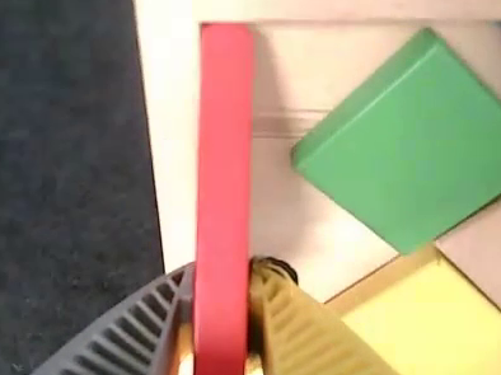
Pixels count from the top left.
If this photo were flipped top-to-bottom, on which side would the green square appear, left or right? Right
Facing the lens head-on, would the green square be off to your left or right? Left
